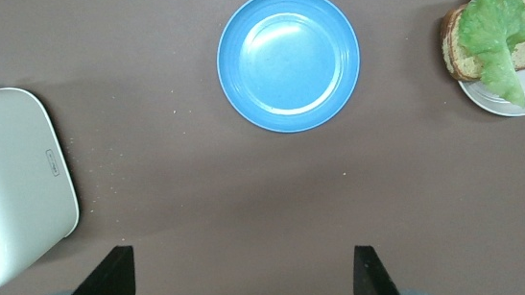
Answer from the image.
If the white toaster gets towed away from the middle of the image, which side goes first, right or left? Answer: left
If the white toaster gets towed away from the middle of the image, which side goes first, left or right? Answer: left
